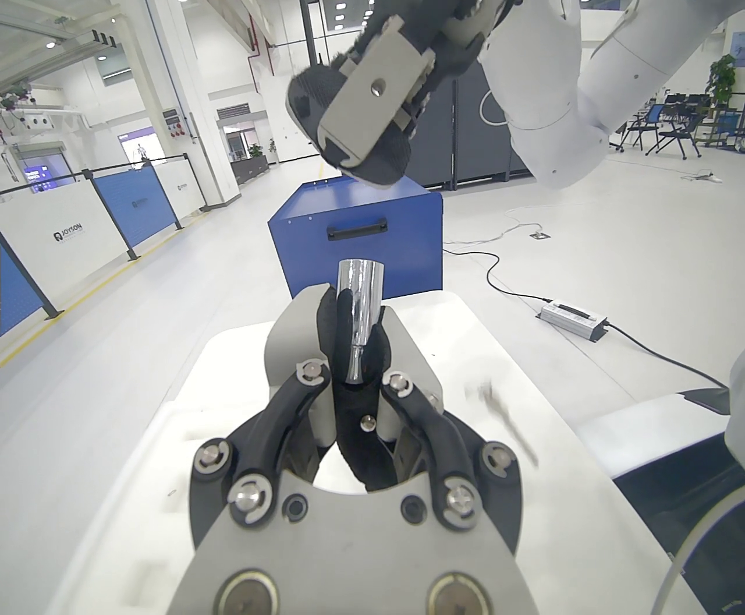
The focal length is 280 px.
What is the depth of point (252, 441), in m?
0.073
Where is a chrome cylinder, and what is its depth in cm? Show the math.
Pixel: (361, 276)
Edges: (353, 383), (361, 259)
Apparent size = √((361 − 353)² + (383 − 259)²) = 124 px
Physical size ≈ 5.3 cm
Depth = focal length × physical size / apparent size = 280 × 5.3 / 124 = 12.0 cm
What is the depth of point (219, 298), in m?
2.266
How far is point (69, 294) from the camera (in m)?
2.804
